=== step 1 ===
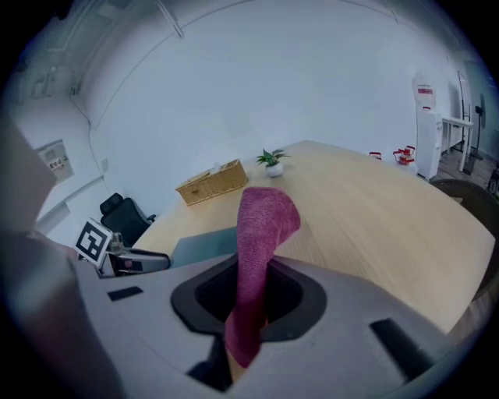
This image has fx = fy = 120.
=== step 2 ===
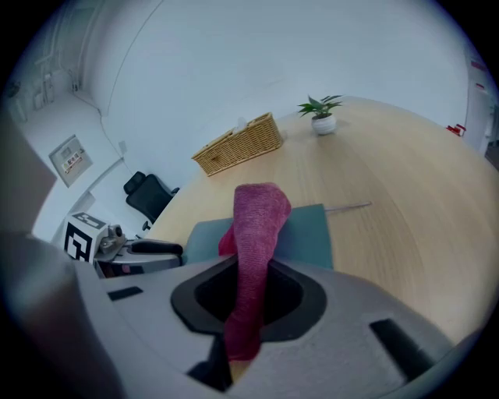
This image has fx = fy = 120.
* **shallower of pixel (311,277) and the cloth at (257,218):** pixel (311,277)
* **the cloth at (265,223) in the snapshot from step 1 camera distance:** 9 cm
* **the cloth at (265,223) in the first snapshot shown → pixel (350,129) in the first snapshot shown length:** 121 cm
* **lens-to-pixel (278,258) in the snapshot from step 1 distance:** 9 cm
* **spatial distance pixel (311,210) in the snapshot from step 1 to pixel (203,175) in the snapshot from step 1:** 41 cm
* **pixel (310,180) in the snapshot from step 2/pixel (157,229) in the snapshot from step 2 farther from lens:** pixel (157,229) in the snapshot from step 2
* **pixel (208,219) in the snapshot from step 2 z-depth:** 24 cm
